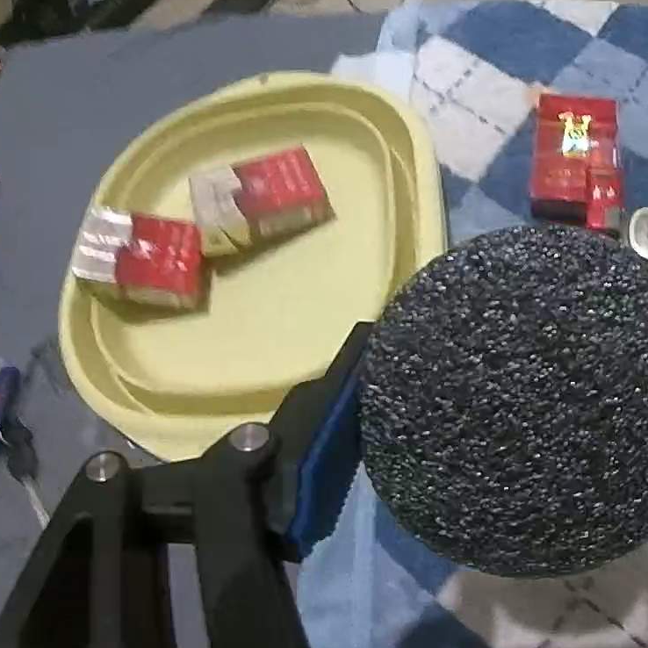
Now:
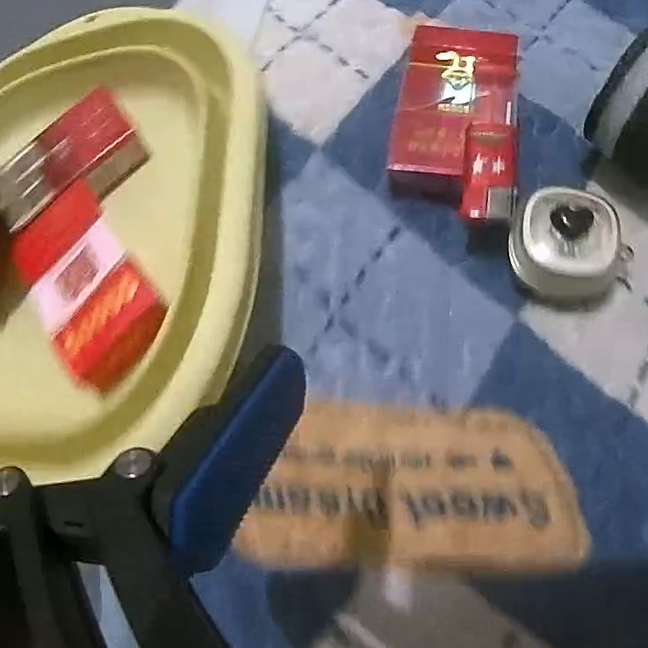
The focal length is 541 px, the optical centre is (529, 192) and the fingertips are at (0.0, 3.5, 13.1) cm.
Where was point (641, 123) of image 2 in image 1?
out of view
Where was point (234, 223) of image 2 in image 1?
[431, 234]
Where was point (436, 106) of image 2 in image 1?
[562, 153]
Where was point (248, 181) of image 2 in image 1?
[437, 209]
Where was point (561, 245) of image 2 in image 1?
out of view
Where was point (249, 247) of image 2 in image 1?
[444, 250]
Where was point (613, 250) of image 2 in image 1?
out of view
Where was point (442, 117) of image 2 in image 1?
[567, 160]
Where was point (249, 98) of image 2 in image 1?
[427, 149]
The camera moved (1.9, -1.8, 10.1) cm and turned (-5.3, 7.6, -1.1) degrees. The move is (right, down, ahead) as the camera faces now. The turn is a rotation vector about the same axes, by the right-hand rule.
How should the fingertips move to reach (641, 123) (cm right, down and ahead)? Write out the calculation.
In image 1: out of view, so can't triangulate
Depth ≈ 22.3 cm
Right of the camera = (x - centre x) × depth / focal length = (641 - 529) × 22.3 / 541 = 4.6 cm
Down from the camera = (y - centre y) × depth / focal length = (123 - 192) × 22.3 / 541 = -2.8 cm
From the fingertips = (right, down, depth) - fingertips = (4.6, -2.8, 22.3) - (0.0, 3.5, 13.1) = (4.6, -6.3, 9.2) cm
Is that point where the fingertips would close? no
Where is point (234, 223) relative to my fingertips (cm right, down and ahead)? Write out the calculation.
In image 1: (431, 234)
Lens distortion: too large to triangulate
Depth ≈ 18.3 cm
Right of the camera ≈ -11.2 cm
Down from the camera ≈ 1.2 cm
From the fingertips = (right, down, depth) - fingertips = (-11.2, 1.2, 18.3) - (0.0, 3.5, 13.1) = (-11.2, -2.3, 5.2) cm
Is that point where the fingertips would close? no
